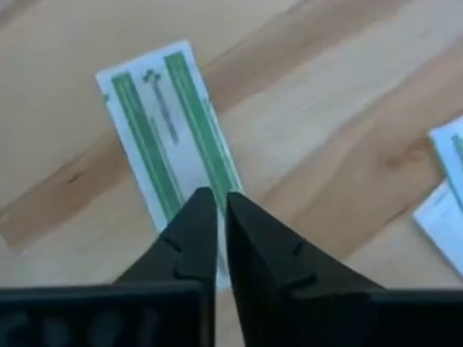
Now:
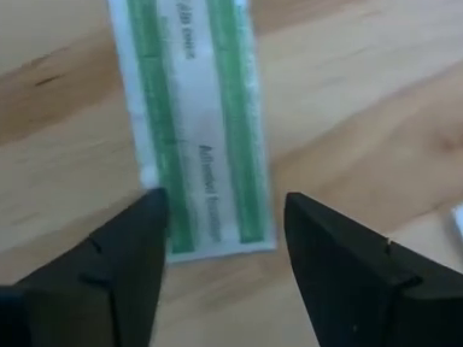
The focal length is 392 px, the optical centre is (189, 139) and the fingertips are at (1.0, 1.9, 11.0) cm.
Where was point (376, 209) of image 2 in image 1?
[350, 223]
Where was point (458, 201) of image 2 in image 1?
[418, 205]
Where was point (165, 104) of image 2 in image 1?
[166, 179]
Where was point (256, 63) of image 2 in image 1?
[223, 135]
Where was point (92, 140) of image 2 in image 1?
[117, 215]
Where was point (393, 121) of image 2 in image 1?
[342, 152]
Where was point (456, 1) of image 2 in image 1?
[365, 53]
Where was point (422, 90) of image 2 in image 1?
[358, 124]
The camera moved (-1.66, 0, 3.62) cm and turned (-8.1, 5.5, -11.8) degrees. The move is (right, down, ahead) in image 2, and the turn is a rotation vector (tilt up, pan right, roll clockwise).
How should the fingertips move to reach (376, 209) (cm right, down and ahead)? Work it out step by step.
Same point in image 1: (350, 223)
Lens distortion: small
Without the rotation = (350, 223) rotated by (8.1, -5.5, 11.8) degrees = (291, 190)
Parallax in x = 291 - 376 = -85 px
Pixels from centre = 291 - 189 = 102 px
Depth = (focal length × move right - pixels from centre × move ahead) / parallax = (392 × (-1.66) - 102 × 3.62) / (-85) = (-650.72 - 369.24) / (-85) = -1019.96 / (-85) = 12.0 cm
Right of the camera = (x - centre x) × depth / focal length = (376 - 189) × 12.0 / 392 = 5.7 cm
Down from the camera = (y - centre y) × depth / focal length = (209 - 139) × 12.0 / 392 = 2.1 cm
Offset = (right, down, depth) - fingertips = (5.7, 2.1, 12.0) - (1.0, 1.9, 11.0) = (4.7, 0.2, 1.0) cm
Between the fingers? maybe
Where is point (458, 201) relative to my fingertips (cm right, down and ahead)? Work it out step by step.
Same point in image 1: (418, 205)
Lens distortion: small
Without the rotation = (418, 205) rotated by (8.1, -5.5, 11.8) degrees = (355, 186)
Parallax in x = 355 - 458 = -103 px
Pixels from centre = 355 - 189 = 166 px
Depth = (focal length × move right - pixels from centre × move ahead) / parallax = (392 × (-1.66) - 166 × 3.62) / (-103) = (-650.72 - 600.92) / (-103) = -1251.64 / (-103) = 12.2 cm
Right of the camera = (x - centre x) × depth / focal length = (458 - 189) × 12.2 / 392 = 8.4 cm
Down from the camera = (y - centre y) × depth / focal length = (201 - 139) × 12.2 / 392 = 1.9 cm
Offset = (right, down, depth) - fingertips = (8.4, 1.9, 12.2) - (1.0, 1.9, 11.0) = (7.4, 0.0, 1.2) cm
Between the fingers? no
